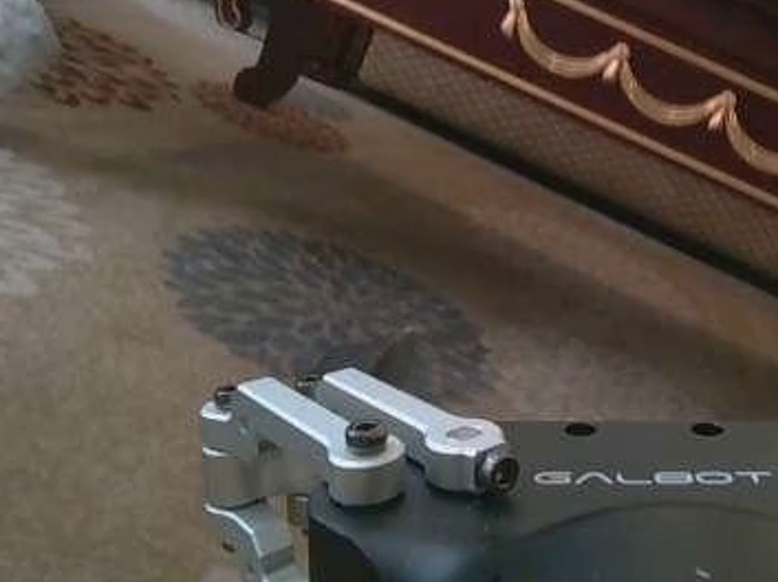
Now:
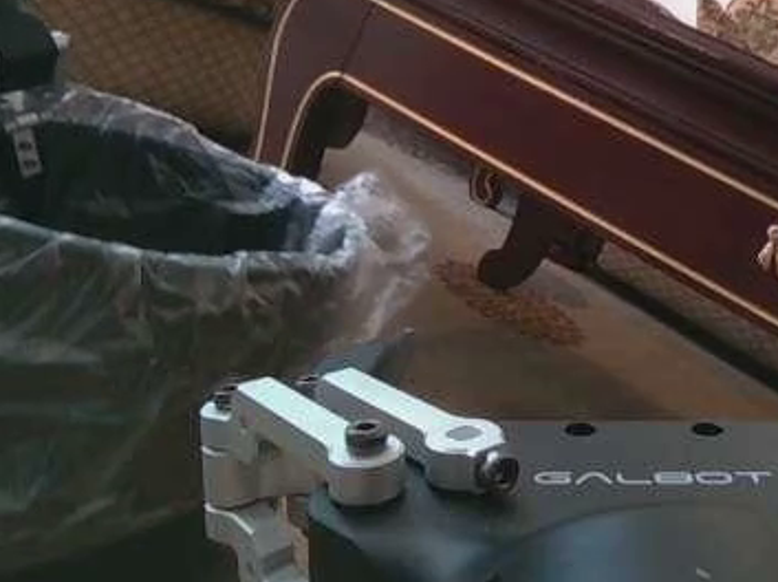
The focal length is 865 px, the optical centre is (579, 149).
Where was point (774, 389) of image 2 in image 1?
[536, 181]
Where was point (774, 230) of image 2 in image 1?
out of view
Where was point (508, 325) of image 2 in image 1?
[271, 137]
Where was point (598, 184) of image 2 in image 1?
out of view
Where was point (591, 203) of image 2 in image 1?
out of view
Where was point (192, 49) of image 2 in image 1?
out of view
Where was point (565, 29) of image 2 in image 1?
out of view
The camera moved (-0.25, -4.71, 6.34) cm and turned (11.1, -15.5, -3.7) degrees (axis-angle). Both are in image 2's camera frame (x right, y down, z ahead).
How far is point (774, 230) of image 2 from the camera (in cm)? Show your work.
In image 1: out of view, so can't triangulate
Estimated depth: about 75.4 cm
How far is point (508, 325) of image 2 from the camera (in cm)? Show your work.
In image 1: (271, 137)
Lens distortion: small
Corrected for the turn = (271, 137) rotated by (-11.1, 15.5, 3.7) degrees = (511, 291)
Shift in y = 291 - 325 = -34 px
Pixels from centre = 291 - 149 = 142 px
Depth = (focal length * move down - pixels from centre * move ahead) / shift = (865 * (-4.71) - 142 * 6.34) / (-34) = (-4074.15 - 900.28) / (-34) = -4974.43 / (-34) = 146.3 cm
